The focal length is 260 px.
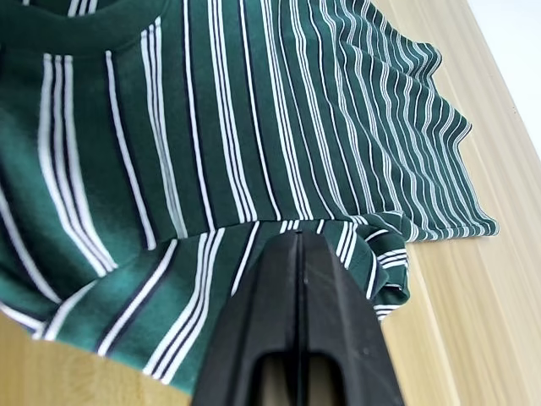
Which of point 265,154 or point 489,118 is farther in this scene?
point 489,118

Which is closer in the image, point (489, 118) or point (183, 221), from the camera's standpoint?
point (183, 221)

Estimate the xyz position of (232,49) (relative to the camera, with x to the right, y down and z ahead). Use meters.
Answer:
(-0.030, -0.112, 0.171)

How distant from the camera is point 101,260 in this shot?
91 mm

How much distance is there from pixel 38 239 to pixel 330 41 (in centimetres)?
27.4

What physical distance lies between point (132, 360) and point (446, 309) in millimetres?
238

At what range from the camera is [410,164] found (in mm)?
276

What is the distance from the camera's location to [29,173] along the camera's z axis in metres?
0.084

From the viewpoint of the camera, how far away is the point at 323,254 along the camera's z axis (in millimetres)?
76

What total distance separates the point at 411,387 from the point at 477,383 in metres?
0.089

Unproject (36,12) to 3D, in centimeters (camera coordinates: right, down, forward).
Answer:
(-9.1, -7.8, 9.3)

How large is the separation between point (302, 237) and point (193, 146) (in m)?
0.085

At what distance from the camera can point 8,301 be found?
7.3 centimetres

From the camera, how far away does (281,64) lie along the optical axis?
0.200m

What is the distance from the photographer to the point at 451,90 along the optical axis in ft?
1.309

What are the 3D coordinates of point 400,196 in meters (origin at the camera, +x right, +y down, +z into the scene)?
(0.113, -0.019, 0.236)

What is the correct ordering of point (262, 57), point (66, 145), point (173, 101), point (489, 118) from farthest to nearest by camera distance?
point (489, 118), point (262, 57), point (173, 101), point (66, 145)

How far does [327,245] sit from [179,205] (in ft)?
0.246

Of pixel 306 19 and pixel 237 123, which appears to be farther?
pixel 306 19

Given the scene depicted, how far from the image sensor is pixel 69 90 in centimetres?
10.1

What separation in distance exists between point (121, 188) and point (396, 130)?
0.271 m

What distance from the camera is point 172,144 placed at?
12.9cm

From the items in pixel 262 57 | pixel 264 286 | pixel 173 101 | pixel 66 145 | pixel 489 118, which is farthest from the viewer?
pixel 489 118
